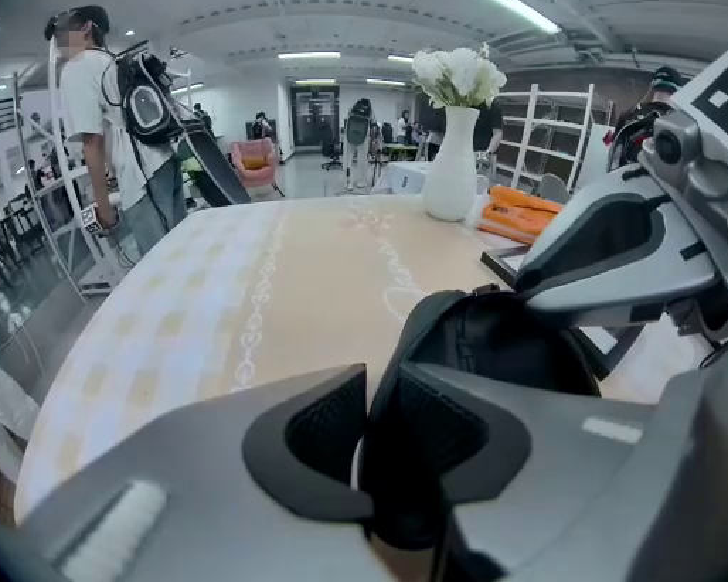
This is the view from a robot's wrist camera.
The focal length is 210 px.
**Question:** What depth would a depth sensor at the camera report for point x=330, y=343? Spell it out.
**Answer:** eighteen centimetres

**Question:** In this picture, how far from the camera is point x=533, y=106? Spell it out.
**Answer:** one hundred ninety-three centimetres

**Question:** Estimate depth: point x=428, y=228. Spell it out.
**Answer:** thirty-five centimetres

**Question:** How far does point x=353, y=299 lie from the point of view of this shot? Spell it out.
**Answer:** twenty-two centimetres

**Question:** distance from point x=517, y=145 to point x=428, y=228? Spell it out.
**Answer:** three hundred ninety-three centimetres

